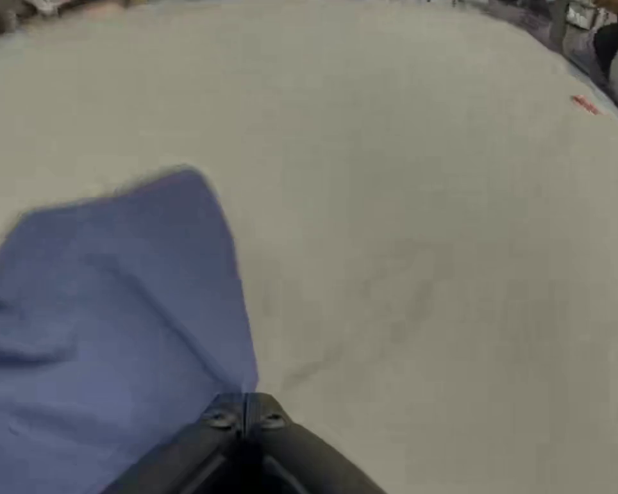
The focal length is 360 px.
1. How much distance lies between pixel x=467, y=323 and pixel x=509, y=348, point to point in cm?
3.1
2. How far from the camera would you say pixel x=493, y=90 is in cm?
40.9
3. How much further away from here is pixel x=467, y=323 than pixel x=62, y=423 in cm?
8.0
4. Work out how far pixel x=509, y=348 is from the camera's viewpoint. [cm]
19.1
